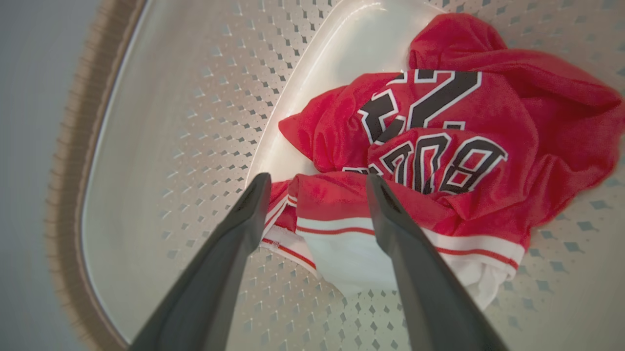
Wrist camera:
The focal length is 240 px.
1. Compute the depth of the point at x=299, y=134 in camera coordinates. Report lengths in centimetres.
The point at x=299, y=134 sits about 21 cm away.
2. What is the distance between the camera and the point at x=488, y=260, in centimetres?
The camera is 16 cm from the point at x=488, y=260.
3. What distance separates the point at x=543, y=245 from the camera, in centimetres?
Somewhere near 14 cm.
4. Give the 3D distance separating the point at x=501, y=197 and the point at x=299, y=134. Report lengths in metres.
I'd say 0.15 m.
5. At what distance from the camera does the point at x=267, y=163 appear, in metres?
0.22 m or so.
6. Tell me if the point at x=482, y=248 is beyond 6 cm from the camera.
Yes
